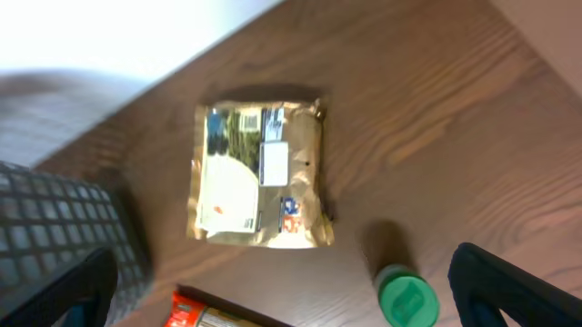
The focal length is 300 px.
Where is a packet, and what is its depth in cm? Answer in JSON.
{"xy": [253, 201], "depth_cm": 41.9}
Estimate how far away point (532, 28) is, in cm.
43.7
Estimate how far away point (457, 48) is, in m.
0.45
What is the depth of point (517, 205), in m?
0.41
